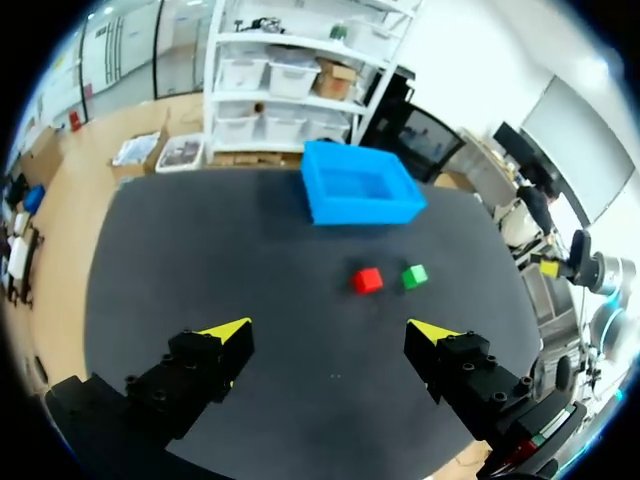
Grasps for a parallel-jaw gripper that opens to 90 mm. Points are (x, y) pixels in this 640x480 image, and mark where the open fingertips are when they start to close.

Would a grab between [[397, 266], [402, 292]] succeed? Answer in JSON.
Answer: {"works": false, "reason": "slips"}

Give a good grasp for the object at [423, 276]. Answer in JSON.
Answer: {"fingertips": [[407, 266], [413, 291]]}

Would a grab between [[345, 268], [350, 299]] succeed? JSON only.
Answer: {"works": false, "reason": "slips"}

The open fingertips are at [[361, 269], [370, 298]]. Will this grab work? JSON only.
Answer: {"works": true}

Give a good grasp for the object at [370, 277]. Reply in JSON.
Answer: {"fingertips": [[358, 263], [374, 303]]}

